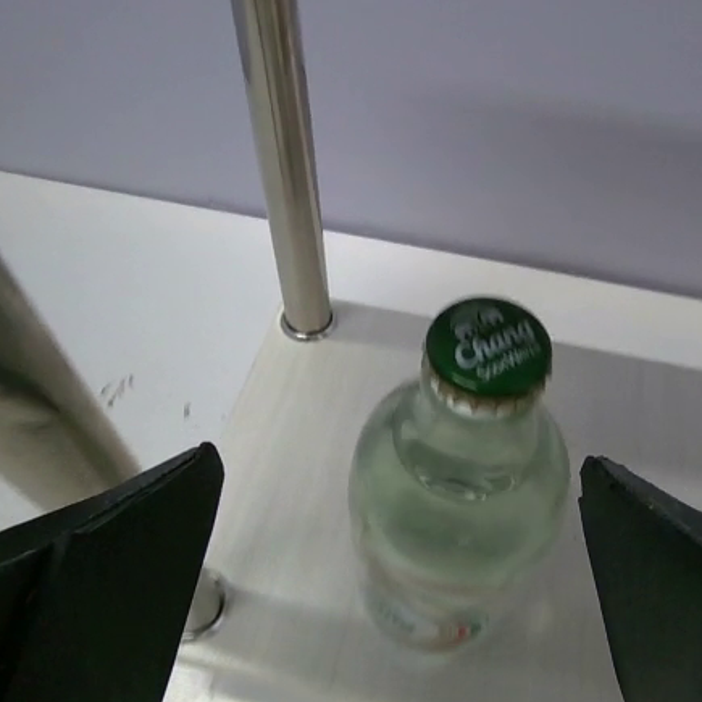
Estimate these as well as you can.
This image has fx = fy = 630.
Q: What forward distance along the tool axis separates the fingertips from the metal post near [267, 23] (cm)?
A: 15.0
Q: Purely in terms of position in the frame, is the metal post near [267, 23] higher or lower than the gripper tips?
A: higher
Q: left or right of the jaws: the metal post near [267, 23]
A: left
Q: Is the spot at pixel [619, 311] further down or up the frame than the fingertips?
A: up
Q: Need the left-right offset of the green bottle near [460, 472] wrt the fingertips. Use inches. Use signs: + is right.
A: 0.6
